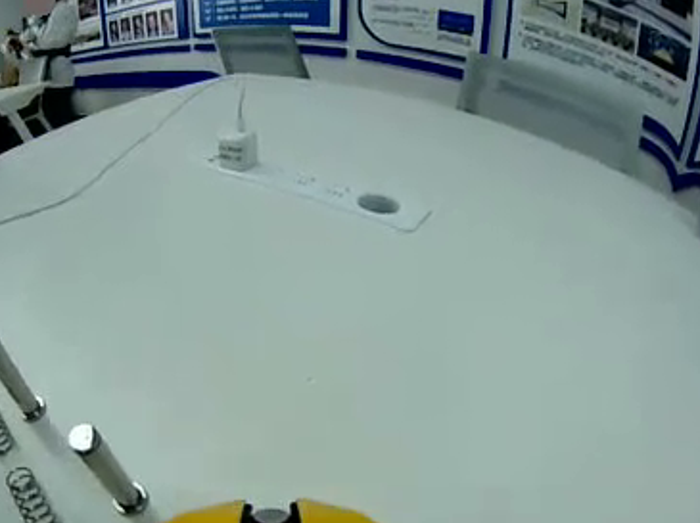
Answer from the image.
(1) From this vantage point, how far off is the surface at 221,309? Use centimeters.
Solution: 24.9 centimetres
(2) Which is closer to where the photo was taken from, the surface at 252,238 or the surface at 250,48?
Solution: The surface at 252,238
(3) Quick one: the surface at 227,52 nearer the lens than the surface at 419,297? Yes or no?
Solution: No
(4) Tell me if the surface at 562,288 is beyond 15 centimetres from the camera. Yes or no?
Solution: Yes
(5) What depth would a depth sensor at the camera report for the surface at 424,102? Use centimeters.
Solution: 87.0 centimetres
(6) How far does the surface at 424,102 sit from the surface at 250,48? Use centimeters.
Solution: 87.4 centimetres
